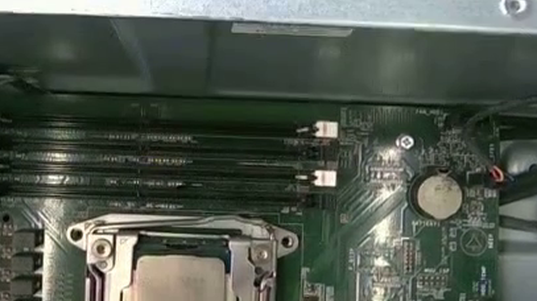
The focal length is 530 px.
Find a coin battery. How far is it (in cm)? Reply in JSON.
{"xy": [434, 193], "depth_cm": 23.0}
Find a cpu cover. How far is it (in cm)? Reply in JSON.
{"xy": [184, 243], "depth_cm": 23.1}
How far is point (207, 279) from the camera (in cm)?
22.5
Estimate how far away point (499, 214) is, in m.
0.249
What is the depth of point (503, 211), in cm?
25.0
